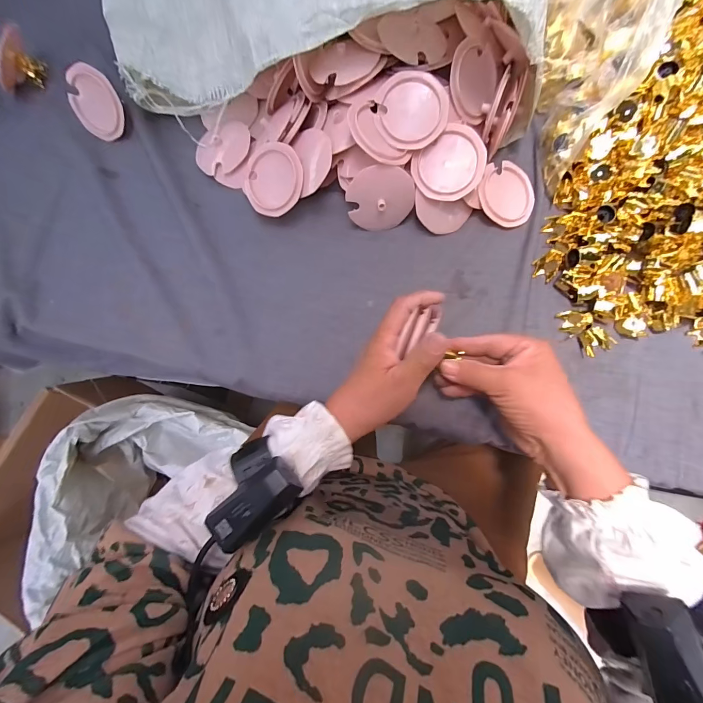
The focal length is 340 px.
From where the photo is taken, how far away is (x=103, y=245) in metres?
0.419

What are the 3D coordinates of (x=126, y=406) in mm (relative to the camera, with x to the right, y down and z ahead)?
(-390, 95, 591)

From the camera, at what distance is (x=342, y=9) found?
318 millimetres

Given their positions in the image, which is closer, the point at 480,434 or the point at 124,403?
the point at 480,434

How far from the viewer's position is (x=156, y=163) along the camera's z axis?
1.443 ft

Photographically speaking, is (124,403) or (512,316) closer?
(512,316)

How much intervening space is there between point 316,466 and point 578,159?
45.1cm

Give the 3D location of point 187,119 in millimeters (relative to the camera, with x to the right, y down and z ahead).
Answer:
(-210, -297, 436)

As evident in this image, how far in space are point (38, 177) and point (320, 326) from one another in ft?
1.370

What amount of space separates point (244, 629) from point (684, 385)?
0.473m

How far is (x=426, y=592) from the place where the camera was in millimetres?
230

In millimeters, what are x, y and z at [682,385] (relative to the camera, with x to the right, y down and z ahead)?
(359, 37, 370)

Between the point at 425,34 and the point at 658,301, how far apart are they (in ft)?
1.261

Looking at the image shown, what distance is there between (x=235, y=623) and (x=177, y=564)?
0.282ft

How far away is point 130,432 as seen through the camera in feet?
1.975

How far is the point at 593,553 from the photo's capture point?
24.5 cm

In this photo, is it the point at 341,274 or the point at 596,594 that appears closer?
the point at 596,594

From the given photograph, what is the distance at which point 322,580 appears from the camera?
215mm

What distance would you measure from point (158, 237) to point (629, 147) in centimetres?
54.2

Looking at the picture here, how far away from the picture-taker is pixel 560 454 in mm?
263

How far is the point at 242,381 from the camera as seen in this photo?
381 millimetres

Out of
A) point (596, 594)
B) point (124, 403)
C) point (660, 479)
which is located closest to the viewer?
point (596, 594)

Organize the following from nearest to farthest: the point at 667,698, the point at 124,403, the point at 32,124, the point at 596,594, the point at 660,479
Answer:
1. the point at 667,698
2. the point at 596,594
3. the point at 660,479
4. the point at 32,124
5. the point at 124,403
